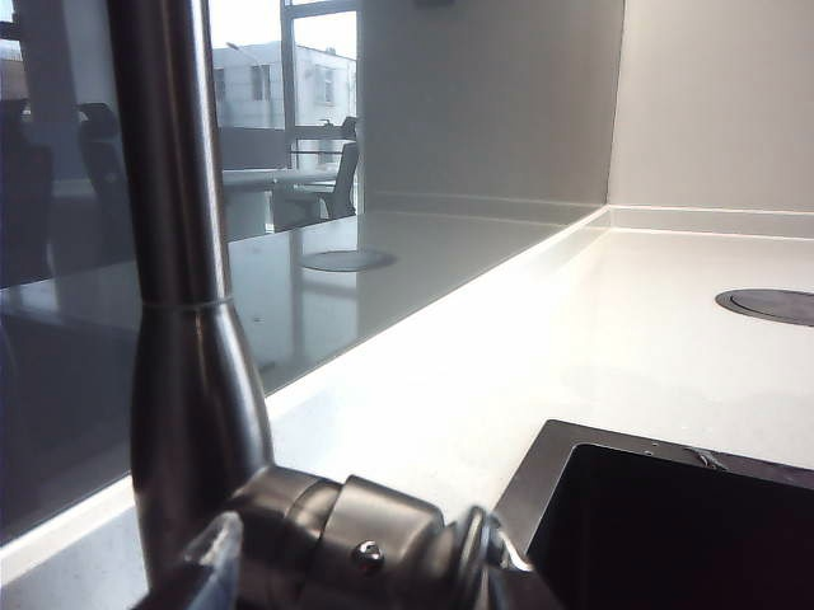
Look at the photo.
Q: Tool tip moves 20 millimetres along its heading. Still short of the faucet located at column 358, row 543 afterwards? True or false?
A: True.
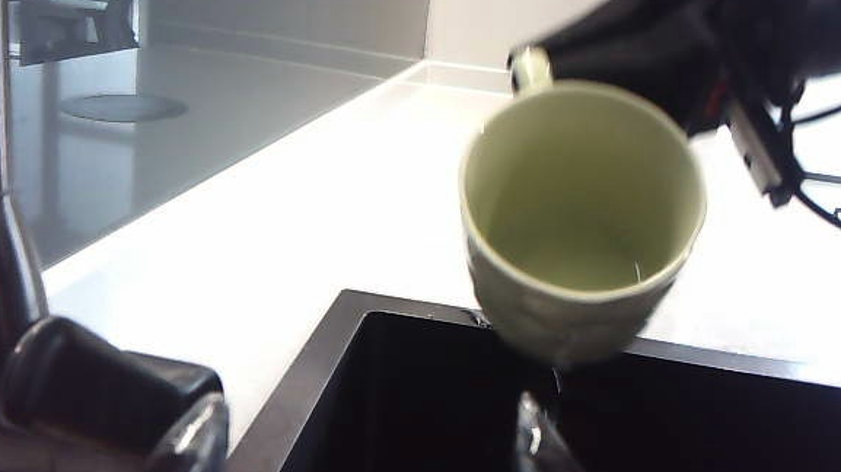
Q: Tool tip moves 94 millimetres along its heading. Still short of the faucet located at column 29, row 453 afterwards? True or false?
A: False.
